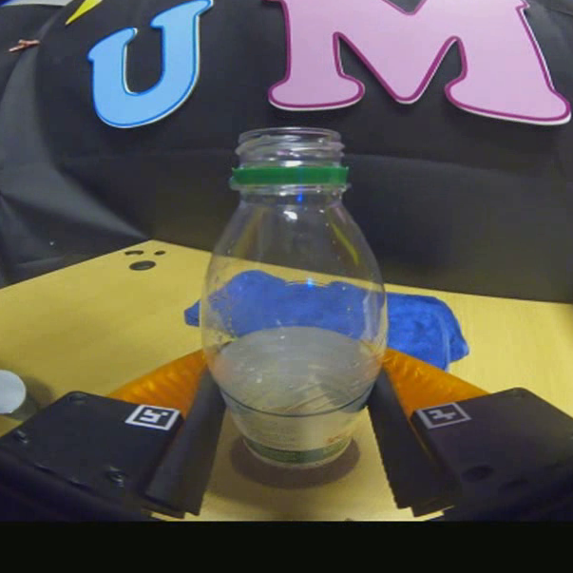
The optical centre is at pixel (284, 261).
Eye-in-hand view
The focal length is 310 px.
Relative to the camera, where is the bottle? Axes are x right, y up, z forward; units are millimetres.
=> (3, -20, 87)
